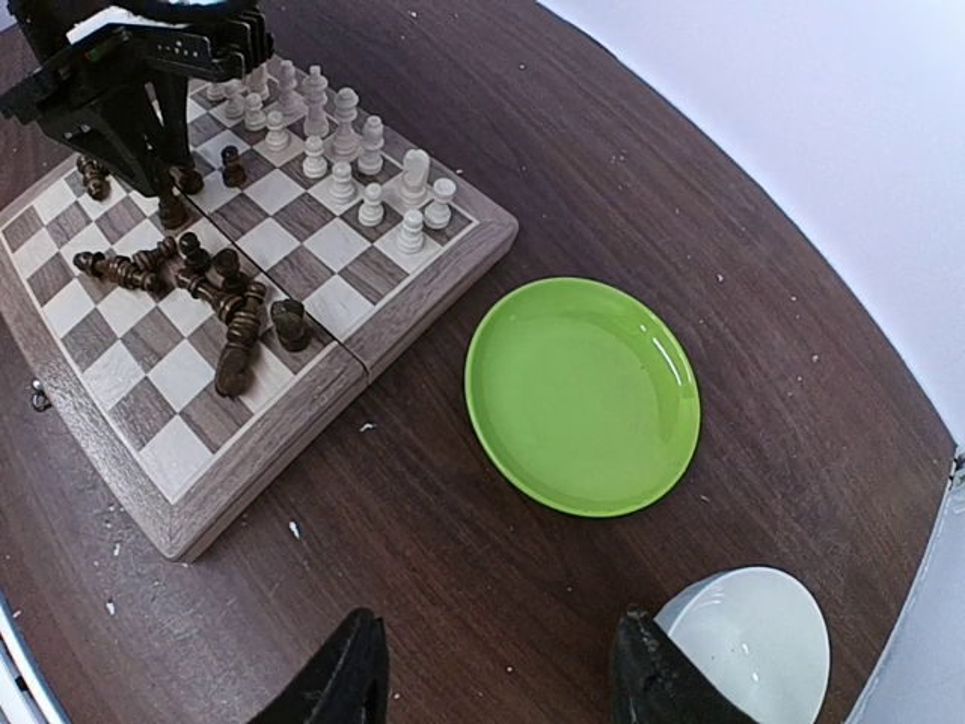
in-plane offset from the gripper axis to the white bowl at (748, 625): 5.5 inches right / 5.5 inches down
sideways alignment to the chessboard at (122, 358): 7.9 inches left
TCP approach distance the green plate at (584, 398): 8.1 inches
jaw tips to the white bowl at (748, 625) forward along the approach axis: 3.5 inches
required lateral move for the green plate at (584, 398): right
the chessboard at (122, 358) approach depth from the jaw tips: 5.8 inches
